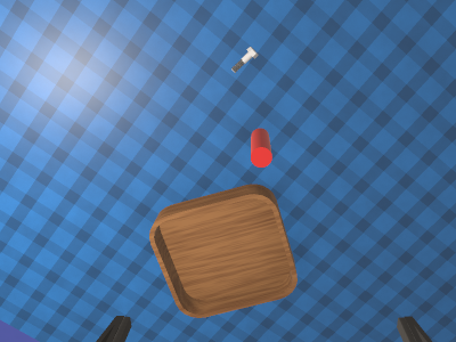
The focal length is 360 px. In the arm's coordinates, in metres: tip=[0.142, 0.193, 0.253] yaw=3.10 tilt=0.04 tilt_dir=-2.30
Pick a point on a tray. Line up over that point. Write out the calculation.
Tray: pixel (225, 251)
Spot straight below the gripper: (256, 110)
Offset right in the picture: about -0.045 m
Offset up in the picture: about -0.201 m
Picture right, in the arm's axes = (cos(yaw), sin(yaw)) = (cos(3.10), sin(3.10)) = (-0.999, 0.042)
Picture up, in the arm's axes = (-sin(yaw), cos(yaw)) = (-0.042, -0.999)
Move = offset right * picture right + offset up * picture up = -0.045 * (-0.999, 0.042) + (-0.201) * (-0.042, -0.999) = (0.053, 0.199) m
New position = tip + move = (0.142, 0.193) + (0.053, 0.199) = (0.195, 0.392) m
Length of the move = sqrt(0.053^2 + 0.199^2) = 0.206 m
Lined up to begin with (within 0.02 m)? 0.206 >= 0.02, so no
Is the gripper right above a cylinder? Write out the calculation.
Cylinder: pixel (260, 148)
Spot straight below the gripper: (256, 110)
Offset right in the picture: about 0.004 m
Offset up in the picture: about -0.025 m
Picture right, in the arm's axes = (cos(yaw), sin(yaw)) = (cos(3.10), sin(3.10)) = (-0.999, 0.042)
Picture up, in the arm's axes = (-sin(yaw), cos(yaw)) = (-0.042, -0.999)
Move = offset right * picture right + offset up * picture up = 0.004 * (-0.999, 0.042) + (-0.025) * (-0.042, -0.999) = (-0.003, 0.025) m
New position = tip + move = (0.142, 0.193) + (-0.003, 0.025) = (0.139, 0.218) m
Length of the move = sqrt((-0.003)^2 + 0.025^2) = 0.025 m
Lined up (within 0.02 m)? 0.025 >= 0.02, so no
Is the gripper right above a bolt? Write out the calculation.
Bolt: pixel (245, 58)
Spot straight below the gripper: (256, 110)
Offset right in the picture: about -0.012 m
Offset up in the picture: about 0.065 m
Picture right, in the arm's axes = (cos(yaw), sin(yaw)) = (cos(3.10), sin(3.10)) = (-0.999, 0.042)
Picture up, in the arm's axes = (-sin(yaw), cos(yaw)) = (-0.042, -0.999)
Move = offset right * picture right + offset up * picture up = -0.012 * (-0.999, 0.042) + 0.065 * (-0.042, -0.999) = (0.009, -0.065) m
New position = tip + move = (0.142, 0.193) + (0.009, -0.065) = (0.151, 0.128) m
Length of the move = sqrt(0.009^2 + (-0.065)^2) = 0.066 m
Lined up (within 0.02 m)? 0.066 >= 0.02, so no
